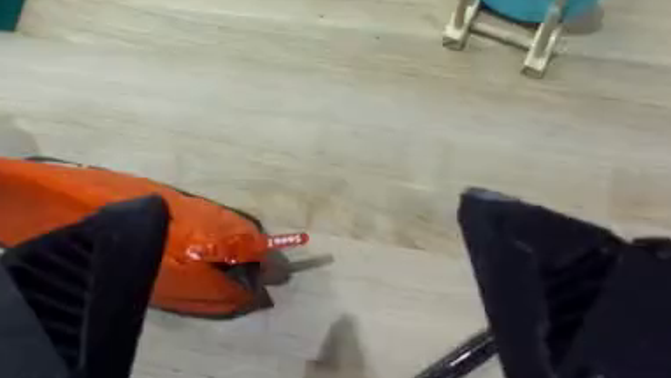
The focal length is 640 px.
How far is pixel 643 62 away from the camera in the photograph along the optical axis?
0.517m

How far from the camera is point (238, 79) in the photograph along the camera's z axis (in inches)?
21.02

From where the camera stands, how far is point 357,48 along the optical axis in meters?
0.538

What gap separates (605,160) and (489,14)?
0.151 metres

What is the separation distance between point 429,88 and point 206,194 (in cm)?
19.7

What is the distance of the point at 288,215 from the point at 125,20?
0.242 meters

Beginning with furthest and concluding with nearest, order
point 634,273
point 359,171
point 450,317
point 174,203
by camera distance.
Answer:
point 359,171 > point 450,317 > point 174,203 > point 634,273

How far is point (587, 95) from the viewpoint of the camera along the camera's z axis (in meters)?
0.509

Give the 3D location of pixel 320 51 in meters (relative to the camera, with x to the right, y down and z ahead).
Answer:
(-0.013, -0.116, 0.539)

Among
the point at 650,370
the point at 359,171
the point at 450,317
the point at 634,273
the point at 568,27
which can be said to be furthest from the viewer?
the point at 568,27

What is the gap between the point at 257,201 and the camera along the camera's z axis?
0.494 m

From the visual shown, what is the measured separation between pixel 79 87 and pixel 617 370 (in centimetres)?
51.9

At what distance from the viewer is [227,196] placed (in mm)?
497

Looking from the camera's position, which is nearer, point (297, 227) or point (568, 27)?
point (297, 227)

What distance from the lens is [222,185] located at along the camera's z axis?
500 millimetres

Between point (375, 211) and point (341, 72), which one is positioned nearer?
point (375, 211)

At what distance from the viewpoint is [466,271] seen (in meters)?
0.465

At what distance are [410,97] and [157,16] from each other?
9.37 inches

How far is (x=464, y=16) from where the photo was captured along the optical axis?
1.704 ft

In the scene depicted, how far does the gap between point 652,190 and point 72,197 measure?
1.322ft

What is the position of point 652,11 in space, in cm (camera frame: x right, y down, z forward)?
(26.0, -14.7, 53.3)

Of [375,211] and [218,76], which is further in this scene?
[218,76]

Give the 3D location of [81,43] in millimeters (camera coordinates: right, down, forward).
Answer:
(-226, -130, 558)
